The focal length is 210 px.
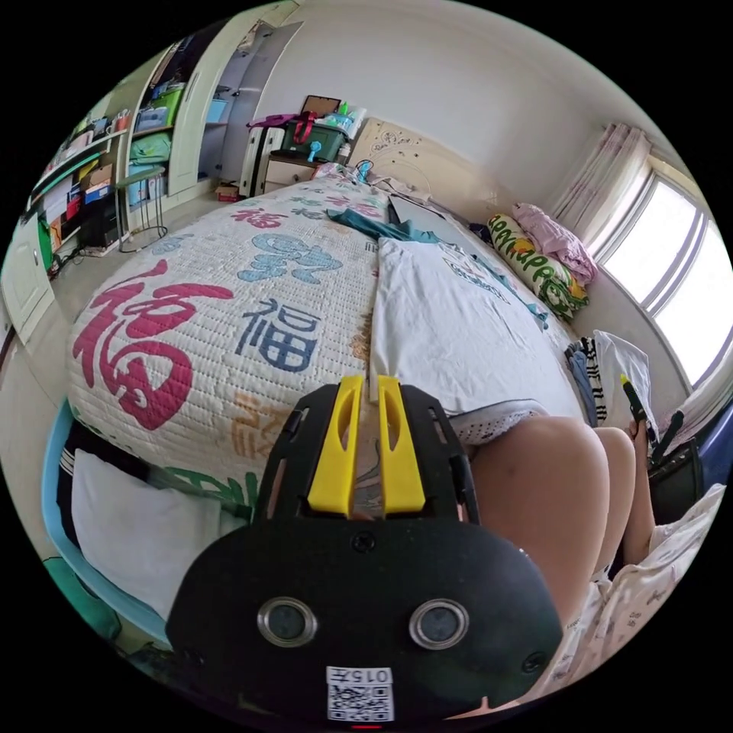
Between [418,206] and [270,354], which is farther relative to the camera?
[418,206]

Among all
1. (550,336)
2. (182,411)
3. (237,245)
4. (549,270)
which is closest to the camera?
(182,411)

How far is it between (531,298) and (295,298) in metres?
1.587

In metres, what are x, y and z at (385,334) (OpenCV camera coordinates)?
(0.028, -0.064, 0.341)

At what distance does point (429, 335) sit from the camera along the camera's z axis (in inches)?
14.81

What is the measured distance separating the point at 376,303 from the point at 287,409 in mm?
256

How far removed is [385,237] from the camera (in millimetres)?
600

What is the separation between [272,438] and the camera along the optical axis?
0.222 metres

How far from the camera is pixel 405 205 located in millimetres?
1277

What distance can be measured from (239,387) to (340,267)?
341 millimetres

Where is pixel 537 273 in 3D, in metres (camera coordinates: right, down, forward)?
(1.440, -0.850, 1.359)

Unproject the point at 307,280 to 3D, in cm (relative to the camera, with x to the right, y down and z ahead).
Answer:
(-11.1, -17.1, 36.3)

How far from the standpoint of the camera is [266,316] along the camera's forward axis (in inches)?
10.68

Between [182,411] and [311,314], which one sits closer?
[182,411]

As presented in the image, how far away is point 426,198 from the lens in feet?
5.990

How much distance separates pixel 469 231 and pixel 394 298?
91.84 inches

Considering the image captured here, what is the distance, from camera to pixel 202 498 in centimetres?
35.5

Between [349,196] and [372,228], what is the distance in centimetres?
65.3

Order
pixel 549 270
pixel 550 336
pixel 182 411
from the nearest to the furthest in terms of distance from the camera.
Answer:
pixel 182 411
pixel 550 336
pixel 549 270

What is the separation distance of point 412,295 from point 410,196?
7.176 feet

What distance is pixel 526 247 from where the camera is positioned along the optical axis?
4.868 ft

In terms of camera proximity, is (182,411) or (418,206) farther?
(418,206)

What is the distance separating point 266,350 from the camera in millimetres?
244
